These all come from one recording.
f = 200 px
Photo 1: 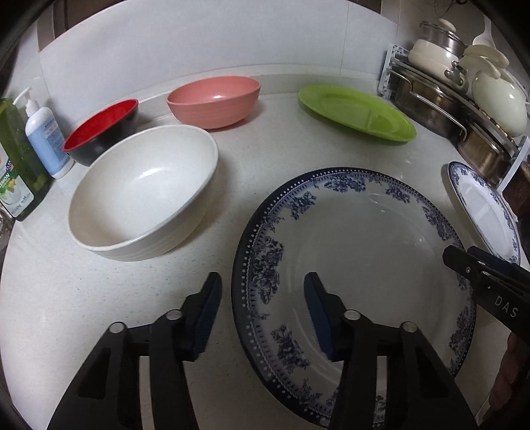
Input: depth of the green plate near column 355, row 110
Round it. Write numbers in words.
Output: thirty centimetres
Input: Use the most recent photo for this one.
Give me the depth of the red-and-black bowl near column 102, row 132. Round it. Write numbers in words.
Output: fifteen centimetres
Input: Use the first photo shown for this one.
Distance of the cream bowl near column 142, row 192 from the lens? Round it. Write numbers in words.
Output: seventeen centimetres
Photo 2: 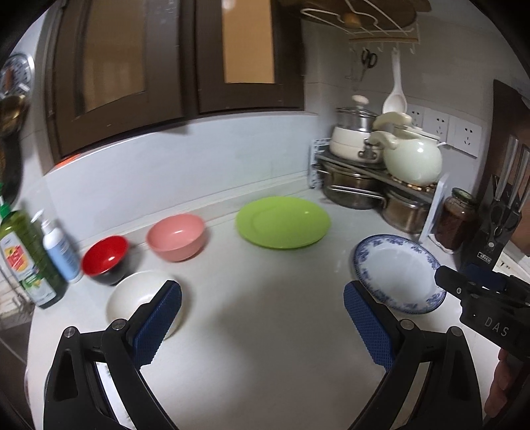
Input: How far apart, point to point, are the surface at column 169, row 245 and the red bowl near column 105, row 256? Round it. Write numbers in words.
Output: sixteen centimetres
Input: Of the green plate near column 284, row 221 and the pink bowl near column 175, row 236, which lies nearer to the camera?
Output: the pink bowl
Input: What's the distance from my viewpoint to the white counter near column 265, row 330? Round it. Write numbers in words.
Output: twenty-six centimetres
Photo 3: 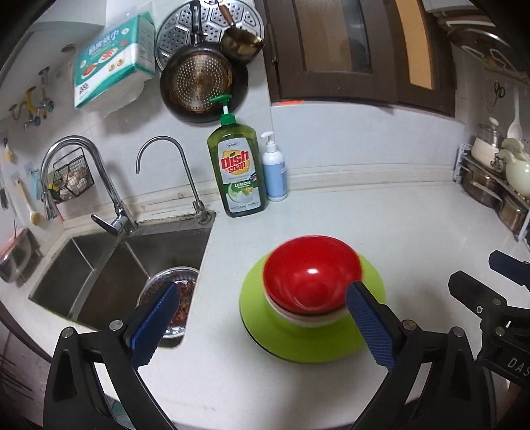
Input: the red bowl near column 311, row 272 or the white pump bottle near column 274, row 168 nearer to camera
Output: the red bowl
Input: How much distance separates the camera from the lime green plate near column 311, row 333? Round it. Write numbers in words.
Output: twenty-four centimetres
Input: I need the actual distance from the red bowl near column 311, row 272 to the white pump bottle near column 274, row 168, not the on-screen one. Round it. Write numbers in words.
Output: thirty centimetres
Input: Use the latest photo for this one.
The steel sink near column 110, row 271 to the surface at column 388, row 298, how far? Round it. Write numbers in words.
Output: sixty-eight centimetres
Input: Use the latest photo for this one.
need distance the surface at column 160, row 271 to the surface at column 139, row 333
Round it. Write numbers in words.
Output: sixty centimetres
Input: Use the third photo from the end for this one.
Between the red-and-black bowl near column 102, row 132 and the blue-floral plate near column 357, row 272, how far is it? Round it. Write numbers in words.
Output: twenty-eight centimetres
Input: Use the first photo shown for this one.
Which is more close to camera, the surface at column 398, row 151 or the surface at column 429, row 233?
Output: the surface at column 429, row 233
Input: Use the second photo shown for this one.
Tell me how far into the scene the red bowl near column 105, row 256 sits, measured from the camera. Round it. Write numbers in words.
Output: thirty-four centimetres
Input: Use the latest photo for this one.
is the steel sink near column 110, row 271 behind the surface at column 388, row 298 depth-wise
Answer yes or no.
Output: yes
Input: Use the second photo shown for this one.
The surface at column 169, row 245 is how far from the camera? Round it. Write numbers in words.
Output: forty-one centimetres
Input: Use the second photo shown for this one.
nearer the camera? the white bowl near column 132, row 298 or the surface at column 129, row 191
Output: the white bowl near column 132, row 298
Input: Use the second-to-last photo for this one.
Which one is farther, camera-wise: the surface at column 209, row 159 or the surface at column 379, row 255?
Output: the surface at column 209, row 159
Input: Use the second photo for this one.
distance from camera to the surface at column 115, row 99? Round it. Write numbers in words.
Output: thirty centimetres
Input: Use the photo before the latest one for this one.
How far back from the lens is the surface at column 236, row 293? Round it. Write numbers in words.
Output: thirty-two centimetres
